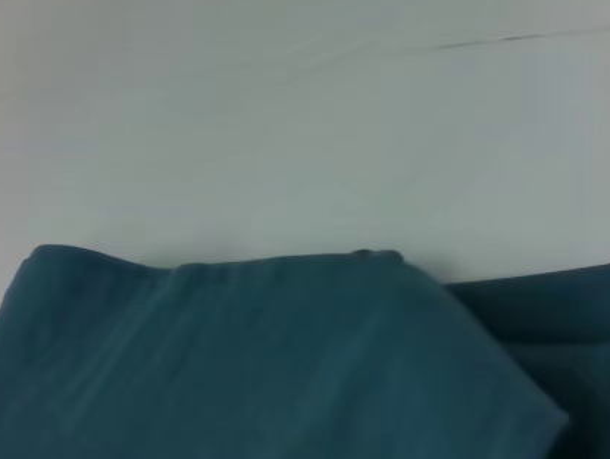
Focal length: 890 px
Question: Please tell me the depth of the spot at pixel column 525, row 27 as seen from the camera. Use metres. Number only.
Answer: 0.370

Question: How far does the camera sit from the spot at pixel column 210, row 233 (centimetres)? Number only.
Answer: 39.9

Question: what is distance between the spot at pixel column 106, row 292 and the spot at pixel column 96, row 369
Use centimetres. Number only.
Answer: 4.1

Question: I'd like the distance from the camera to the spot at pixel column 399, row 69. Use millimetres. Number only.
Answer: 397

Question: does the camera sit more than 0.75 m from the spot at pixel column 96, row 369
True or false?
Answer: False

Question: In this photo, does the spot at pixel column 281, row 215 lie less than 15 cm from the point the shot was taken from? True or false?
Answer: False

